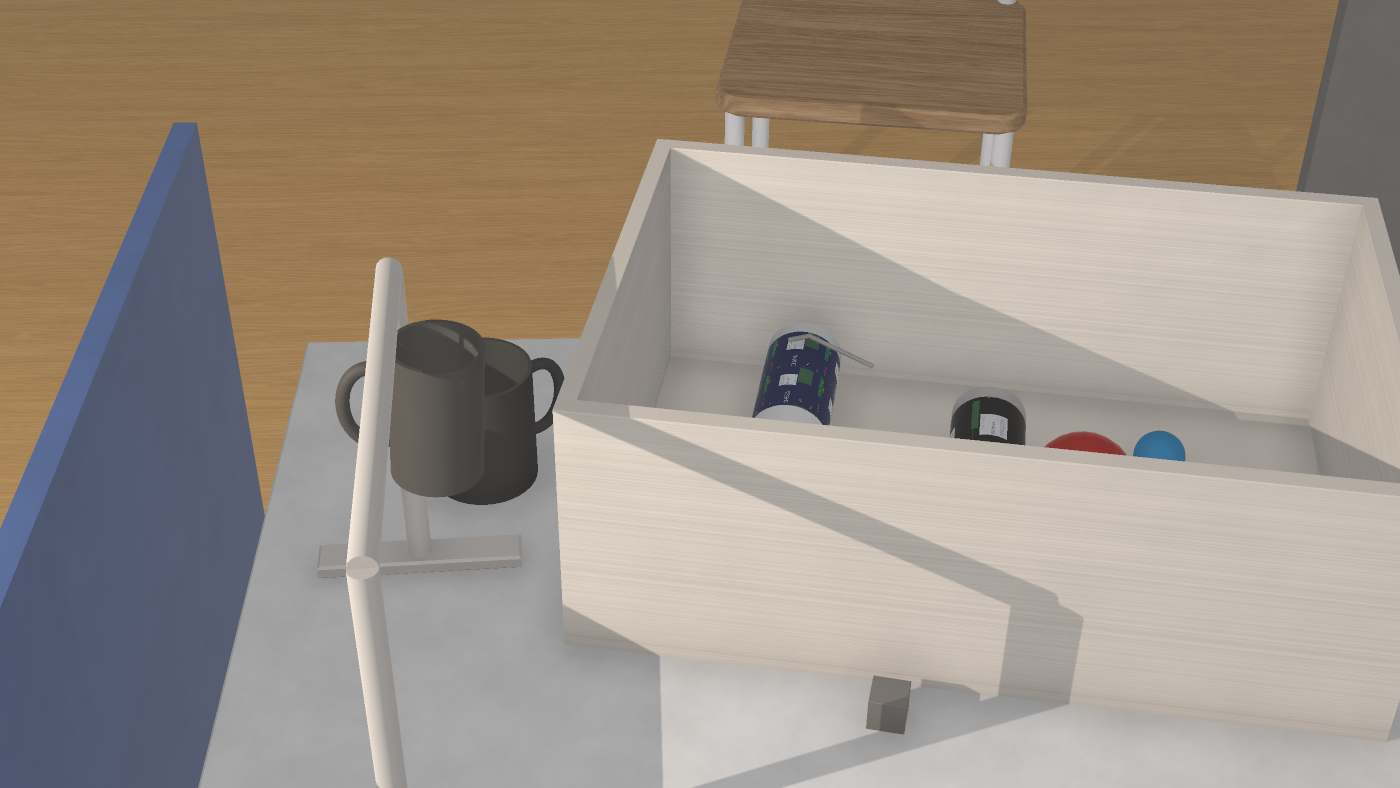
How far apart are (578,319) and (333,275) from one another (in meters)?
0.44

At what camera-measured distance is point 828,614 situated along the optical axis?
1.31 metres

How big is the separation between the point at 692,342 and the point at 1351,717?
2.173 feet

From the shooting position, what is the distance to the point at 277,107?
3534mm

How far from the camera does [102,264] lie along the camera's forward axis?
306.3 centimetres

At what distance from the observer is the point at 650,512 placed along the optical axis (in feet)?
4.22

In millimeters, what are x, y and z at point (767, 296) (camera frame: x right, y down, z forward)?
(60, -87, 1626)

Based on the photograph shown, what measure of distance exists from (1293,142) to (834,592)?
2454 mm

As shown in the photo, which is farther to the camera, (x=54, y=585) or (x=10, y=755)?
(x=54, y=585)

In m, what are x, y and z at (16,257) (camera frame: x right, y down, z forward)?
(-1.157, -0.231, 3.079)

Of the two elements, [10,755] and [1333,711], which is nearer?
[10,755]

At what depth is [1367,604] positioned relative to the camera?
1.23 m

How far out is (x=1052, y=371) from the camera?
162.3 cm

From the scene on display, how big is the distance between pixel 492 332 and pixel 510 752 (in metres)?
1.67

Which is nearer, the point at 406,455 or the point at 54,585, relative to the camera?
the point at 54,585

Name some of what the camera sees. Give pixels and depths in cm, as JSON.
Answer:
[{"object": "mug", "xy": [431, 408], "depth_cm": 123.8}]

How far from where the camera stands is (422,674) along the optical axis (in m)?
1.35

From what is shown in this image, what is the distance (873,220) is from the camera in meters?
1.56
